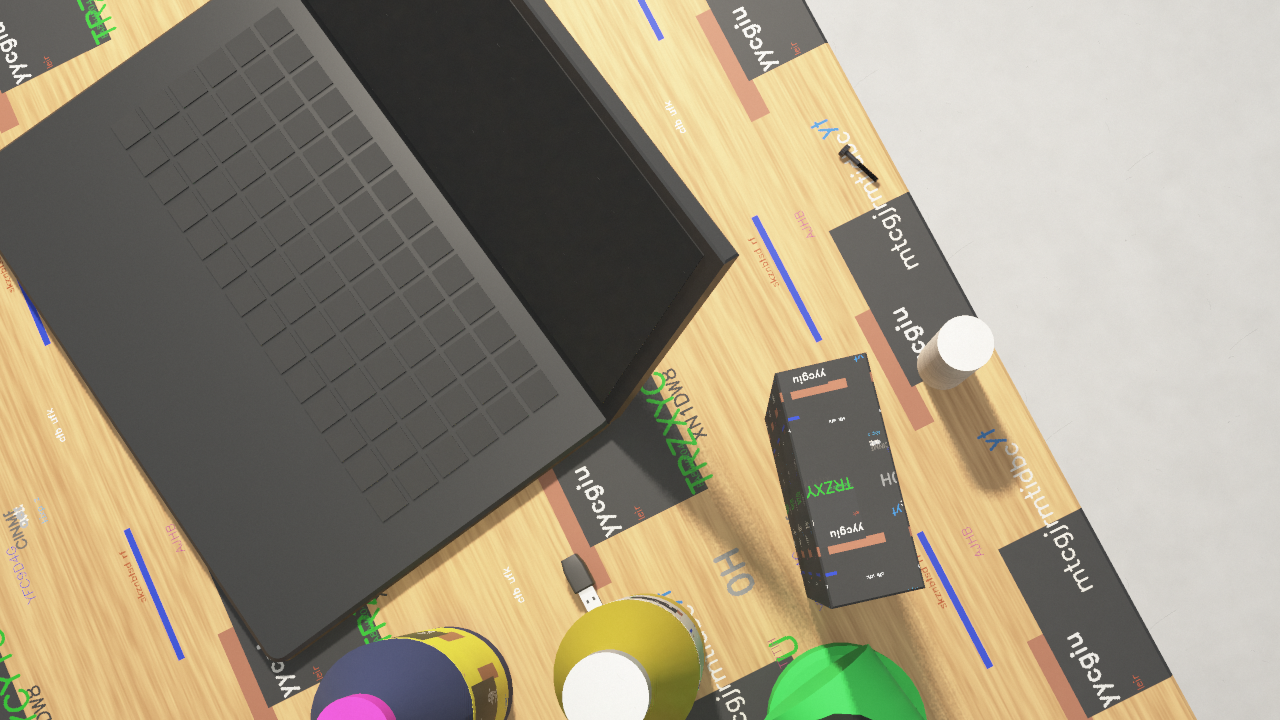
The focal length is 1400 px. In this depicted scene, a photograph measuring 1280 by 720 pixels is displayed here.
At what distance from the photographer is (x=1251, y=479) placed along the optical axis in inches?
62.80

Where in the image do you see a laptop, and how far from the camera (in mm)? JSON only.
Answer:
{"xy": [352, 277], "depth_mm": 736}

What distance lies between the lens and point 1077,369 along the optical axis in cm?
162.6

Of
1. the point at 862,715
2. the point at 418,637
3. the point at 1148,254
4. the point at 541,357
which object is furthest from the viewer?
the point at 1148,254

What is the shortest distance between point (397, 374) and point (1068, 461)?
1.085m

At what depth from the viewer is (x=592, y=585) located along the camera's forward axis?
710 millimetres

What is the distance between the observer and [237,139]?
751 mm

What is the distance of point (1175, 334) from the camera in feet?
5.328

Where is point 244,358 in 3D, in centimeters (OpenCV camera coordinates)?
(-20.7, -0.1, 73.4)

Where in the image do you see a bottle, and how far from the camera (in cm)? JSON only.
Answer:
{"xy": [630, 661], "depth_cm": 48.4}

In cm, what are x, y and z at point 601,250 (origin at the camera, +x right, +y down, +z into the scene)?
(-1.7, -4.9, 62.1)

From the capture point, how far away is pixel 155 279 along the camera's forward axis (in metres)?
0.744

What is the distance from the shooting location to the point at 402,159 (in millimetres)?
744

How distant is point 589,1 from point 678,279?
0.250 metres

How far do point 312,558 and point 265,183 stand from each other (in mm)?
200

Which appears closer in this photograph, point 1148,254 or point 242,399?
point 242,399

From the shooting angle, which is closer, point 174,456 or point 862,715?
point 862,715

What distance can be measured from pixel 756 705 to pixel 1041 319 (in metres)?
1.042

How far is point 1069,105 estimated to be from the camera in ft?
5.480
